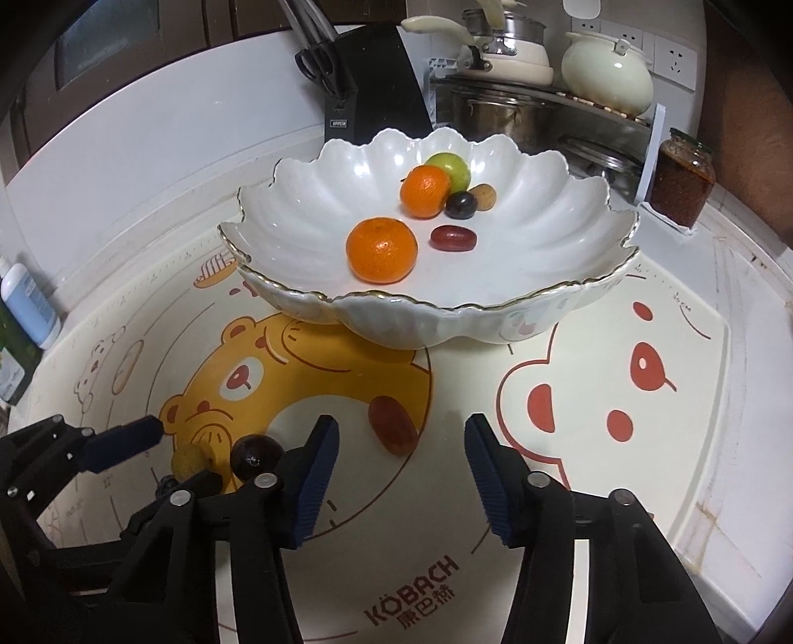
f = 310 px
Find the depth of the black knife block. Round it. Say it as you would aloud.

Thirty-one centimetres

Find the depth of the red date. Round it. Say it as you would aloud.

Thirteen centimetres

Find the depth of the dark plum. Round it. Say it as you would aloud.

Twelve centimetres

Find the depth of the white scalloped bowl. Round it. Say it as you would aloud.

Ten centimetres

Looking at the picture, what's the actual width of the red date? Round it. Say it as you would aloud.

Two centimetres

